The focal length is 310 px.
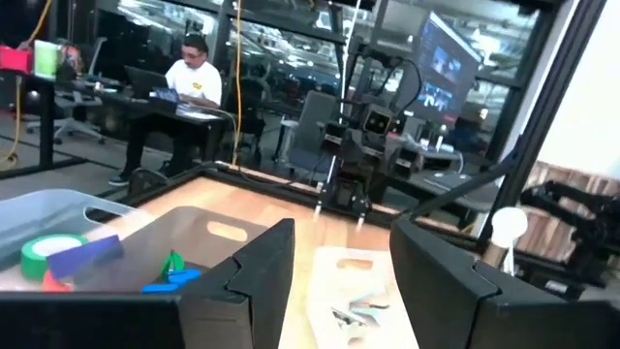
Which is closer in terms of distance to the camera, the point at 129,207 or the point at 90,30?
the point at 129,207

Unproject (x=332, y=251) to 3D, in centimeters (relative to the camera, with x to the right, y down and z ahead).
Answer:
(2.6, 9.9, 41.8)

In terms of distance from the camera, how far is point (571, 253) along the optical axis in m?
0.781

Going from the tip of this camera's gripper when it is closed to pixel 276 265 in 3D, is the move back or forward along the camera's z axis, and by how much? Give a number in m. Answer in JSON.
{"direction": "back", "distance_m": 0.032}

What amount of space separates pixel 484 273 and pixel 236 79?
11.967 feet

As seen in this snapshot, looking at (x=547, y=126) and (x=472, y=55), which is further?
(x=472, y=55)

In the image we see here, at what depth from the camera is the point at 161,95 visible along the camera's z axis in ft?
6.807

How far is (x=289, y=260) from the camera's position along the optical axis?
0.093 m

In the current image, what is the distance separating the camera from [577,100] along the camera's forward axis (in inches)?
106.43

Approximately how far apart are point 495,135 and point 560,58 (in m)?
3.113

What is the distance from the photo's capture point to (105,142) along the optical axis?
343.0 cm

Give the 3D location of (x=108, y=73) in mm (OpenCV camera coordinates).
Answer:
(-2278, -1164, 3468)

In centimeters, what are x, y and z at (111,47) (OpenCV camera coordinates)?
(-221.1, -142.3, 341.2)

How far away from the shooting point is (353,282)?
0.483 meters

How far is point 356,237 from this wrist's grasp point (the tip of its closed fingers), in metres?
0.594

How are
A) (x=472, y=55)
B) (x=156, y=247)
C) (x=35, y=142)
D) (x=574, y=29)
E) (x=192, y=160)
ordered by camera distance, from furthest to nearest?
1. (x=35, y=142)
2. (x=192, y=160)
3. (x=472, y=55)
4. (x=574, y=29)
5. (x=156, y=247)

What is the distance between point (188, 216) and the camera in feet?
1.401

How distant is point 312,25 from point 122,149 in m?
2.497

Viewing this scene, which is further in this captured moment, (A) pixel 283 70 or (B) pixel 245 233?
(A) pixel 283 70

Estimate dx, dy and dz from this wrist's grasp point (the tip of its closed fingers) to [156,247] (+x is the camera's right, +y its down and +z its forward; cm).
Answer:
(-20.3, 6.8, 27.6)

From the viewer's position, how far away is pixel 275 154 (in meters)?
3.548

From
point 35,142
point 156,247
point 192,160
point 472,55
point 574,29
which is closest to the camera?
point 156,247

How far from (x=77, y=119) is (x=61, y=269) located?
389.1 centimetres

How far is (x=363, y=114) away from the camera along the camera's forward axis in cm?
63.2

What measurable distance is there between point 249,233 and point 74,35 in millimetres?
4158

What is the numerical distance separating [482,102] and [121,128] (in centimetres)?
386.3

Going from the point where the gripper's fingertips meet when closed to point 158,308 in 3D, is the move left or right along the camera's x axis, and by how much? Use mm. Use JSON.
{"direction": "left", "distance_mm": 28}
